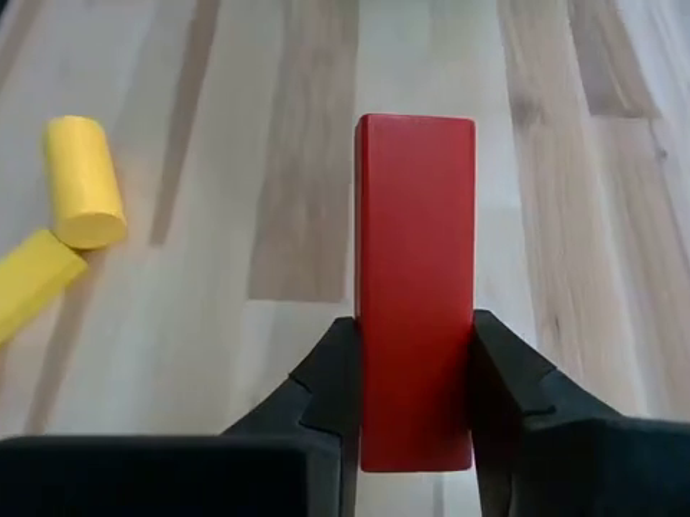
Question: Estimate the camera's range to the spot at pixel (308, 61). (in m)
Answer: 0.280 metres

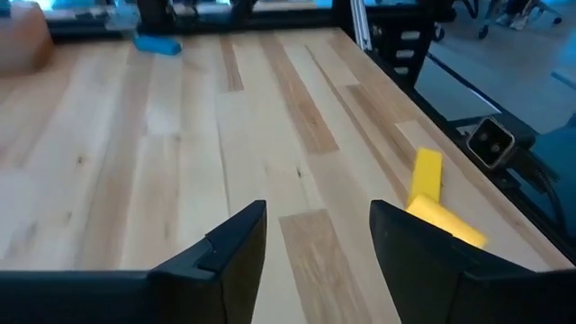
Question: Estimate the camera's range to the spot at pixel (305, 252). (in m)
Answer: 0.241 metres

